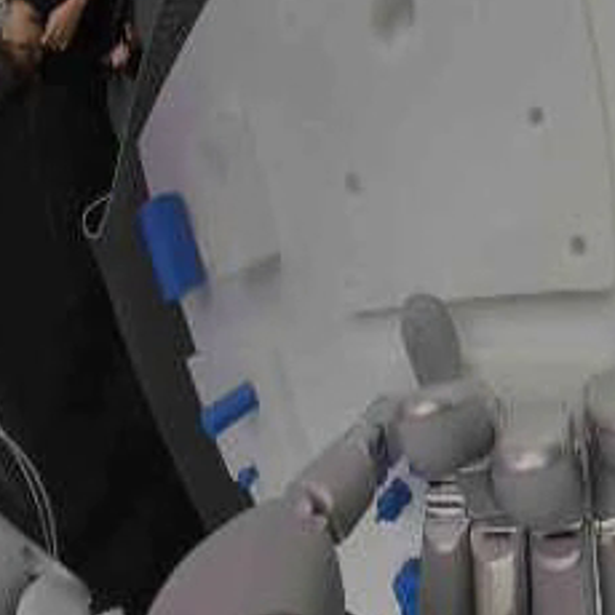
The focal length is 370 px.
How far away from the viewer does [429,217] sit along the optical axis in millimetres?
116

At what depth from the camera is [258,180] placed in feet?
0.620

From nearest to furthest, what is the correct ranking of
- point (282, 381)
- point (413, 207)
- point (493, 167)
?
point (493, 167) → point (413, 207) → point (282, 381)

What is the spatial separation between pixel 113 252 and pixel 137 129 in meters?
0.235

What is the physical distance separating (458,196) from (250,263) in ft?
0.365

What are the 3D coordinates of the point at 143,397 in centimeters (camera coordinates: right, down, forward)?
(-32.1, 11.9, 67.4)

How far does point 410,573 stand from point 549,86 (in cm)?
19.2

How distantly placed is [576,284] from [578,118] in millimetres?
37

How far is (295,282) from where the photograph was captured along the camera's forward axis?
0.191m

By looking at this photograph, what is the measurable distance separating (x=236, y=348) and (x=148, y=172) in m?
0.160

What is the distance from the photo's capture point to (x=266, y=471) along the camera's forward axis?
0.893ft

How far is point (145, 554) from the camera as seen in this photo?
25.90 inches

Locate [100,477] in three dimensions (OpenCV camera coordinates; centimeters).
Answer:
(-41.2, 22.6, 62.6)

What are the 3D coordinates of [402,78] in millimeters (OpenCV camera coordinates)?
(27, -62, 113)

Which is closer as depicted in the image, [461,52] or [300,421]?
[461,52]

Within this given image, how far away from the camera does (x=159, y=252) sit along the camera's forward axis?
256mm

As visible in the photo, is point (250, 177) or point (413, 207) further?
point (250, 177)

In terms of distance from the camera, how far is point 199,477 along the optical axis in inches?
20.67

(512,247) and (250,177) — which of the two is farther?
(250,177)

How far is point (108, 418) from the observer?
64.2 centimetres

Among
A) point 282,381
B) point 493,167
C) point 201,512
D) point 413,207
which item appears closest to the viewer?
point 493,167

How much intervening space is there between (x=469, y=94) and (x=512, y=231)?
3.5 centimetres

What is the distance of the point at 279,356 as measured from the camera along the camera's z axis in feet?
0.726
